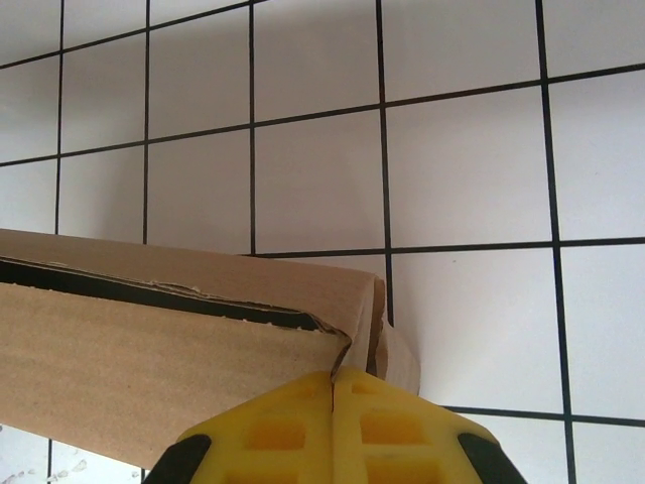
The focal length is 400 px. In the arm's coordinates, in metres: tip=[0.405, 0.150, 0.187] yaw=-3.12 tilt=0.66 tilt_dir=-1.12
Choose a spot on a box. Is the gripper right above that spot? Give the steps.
Box: at (151, 373)
Where the gripper would land: (412, 332)
Error right in the image: about -0.056 m
Error up in the image: about 0.001 m
Image right, in the arm's axes = (cos(yaw), sin(yaw)) = (cos(-3.12), sin(-3.12)) = (-1.000, -0.022)
Image up, in the arm's axes = (-sin(yaw), cos(yaw)) = (0.022, -1.000)
Move = error right * image right + error up * image up = -0.056 * (-1.000, -0.022) + 0.001 * (0.022, -1.000) = (0.056, 0.000) m
Target = tip + move = (0.405, 0.150) + (0.056, 0.000) = (0.461, 0.150) m
Distance to move = sqrt(0.056^2 + 0.000^2) = 0.056 m
Lined up (within 0.02 m)? 0.056 >= 0.02, so no
